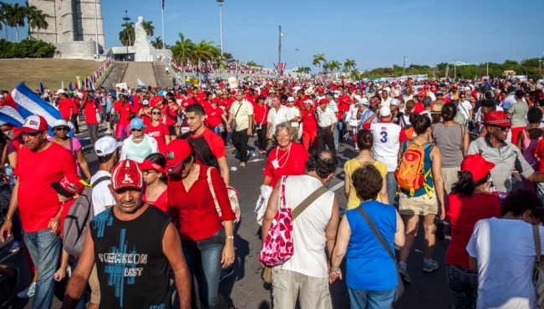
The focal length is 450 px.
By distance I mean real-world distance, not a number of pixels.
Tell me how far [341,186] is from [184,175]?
20.2 feet

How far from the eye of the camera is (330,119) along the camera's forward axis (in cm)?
1211

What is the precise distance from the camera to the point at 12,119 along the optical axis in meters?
6.80

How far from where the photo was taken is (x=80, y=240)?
374 cm

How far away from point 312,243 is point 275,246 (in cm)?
30

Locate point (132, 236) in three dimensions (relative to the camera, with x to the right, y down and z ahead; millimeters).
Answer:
(-829, 490, 2679)

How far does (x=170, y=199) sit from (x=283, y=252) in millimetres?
1176

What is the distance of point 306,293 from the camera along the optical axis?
344 cm

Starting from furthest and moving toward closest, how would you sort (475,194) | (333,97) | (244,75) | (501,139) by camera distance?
(244,75) → (333,97) → (501,139) → (475,194)

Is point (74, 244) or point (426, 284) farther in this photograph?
point (426, 284)

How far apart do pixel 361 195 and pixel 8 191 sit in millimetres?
5561

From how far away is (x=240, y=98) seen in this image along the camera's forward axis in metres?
12.2

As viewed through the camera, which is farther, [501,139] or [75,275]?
[501,139]

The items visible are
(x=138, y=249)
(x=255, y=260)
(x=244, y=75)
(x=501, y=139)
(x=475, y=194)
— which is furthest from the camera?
(x=244, y=75)

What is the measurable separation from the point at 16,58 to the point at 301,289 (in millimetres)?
86077

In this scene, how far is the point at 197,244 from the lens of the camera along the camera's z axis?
3870 millimetres

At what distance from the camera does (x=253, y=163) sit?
1250cm

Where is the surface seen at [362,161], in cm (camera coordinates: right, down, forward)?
(101, 8, 493)

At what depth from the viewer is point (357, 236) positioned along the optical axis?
324 cm

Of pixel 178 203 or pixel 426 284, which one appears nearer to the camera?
pixel 178 203

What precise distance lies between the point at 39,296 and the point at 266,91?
18.3m

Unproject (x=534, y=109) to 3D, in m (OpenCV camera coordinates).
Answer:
(3.80, -0.65, 6.32)

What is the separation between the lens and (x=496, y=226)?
9.11 ft
